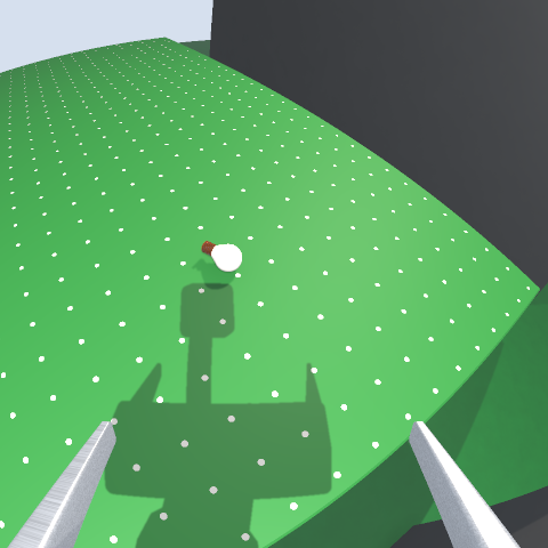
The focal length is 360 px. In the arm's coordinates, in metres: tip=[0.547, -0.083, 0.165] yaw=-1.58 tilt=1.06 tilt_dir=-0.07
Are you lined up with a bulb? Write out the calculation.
Bulb: at (224, 256)
Spot straight below the gripper: (241, 494)
Offset right in the picture ≈ -0.022 m
Offset up in the picture ≈ 0.194 m
Picture right, in the arm's axes = (cos(yaw), sin(yaw)) = (cos(-1.58), sin(-1.58)) = (-0.009, -1.000)
Picture up, in the arm's axes = (-sin(yaw), cos(yaw)) = (1.000, -0.009)
Move = offset right · picture right + offset up · picture up = -0.022 · (-0.009, -1.000) + 0.194 · (1.000, -0.009) = (0.194, 0.020) m
Target = tip + move = (0.547, -0.083) + (0.194, 0.020) = (0.741, -0.063) m
Distance to move = √(0.194² + 0.020²) = 0.195 m
Lined up (within 0.02 m)? 0.195 ≥ 0.02, so no
